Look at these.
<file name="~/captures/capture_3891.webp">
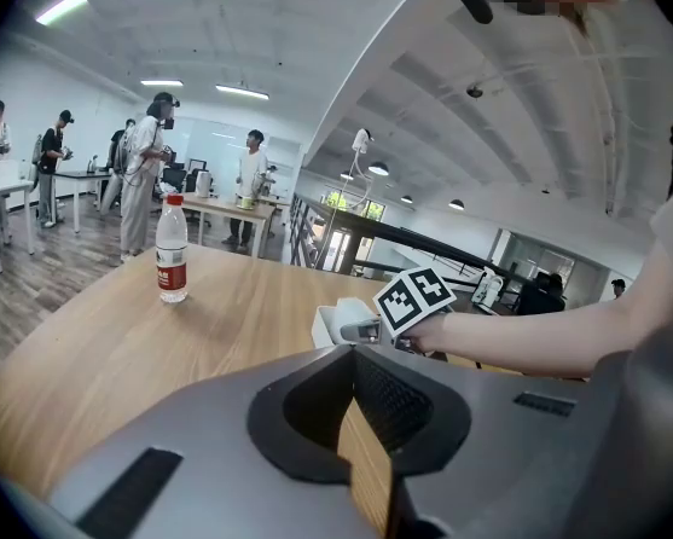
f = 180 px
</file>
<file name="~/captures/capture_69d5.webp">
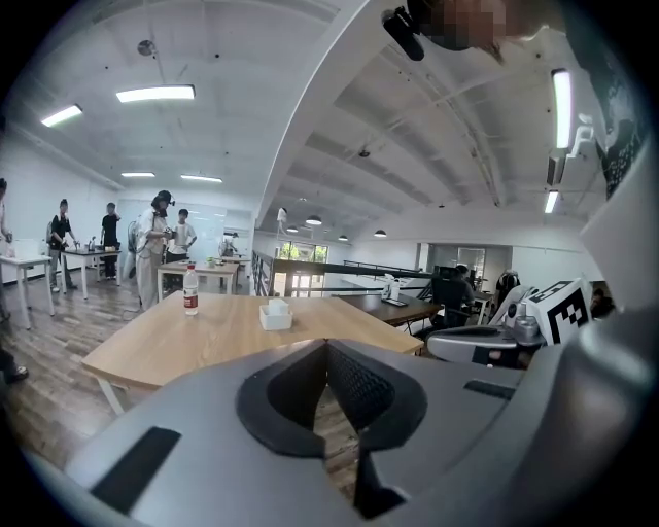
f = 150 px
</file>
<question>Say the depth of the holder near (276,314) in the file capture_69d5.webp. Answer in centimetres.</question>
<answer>61 centimetres</answer>
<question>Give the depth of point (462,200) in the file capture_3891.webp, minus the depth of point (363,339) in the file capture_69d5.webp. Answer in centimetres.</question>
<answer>419 centimetres</answer>
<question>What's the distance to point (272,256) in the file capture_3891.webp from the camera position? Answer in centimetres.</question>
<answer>272 centimetres</answer>
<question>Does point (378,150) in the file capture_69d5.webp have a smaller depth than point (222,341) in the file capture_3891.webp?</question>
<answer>no</answer>
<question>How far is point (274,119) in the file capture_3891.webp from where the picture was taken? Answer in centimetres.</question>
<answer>372 centimetres</answer>
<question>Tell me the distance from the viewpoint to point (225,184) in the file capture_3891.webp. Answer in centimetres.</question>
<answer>397 centimetres</answer>
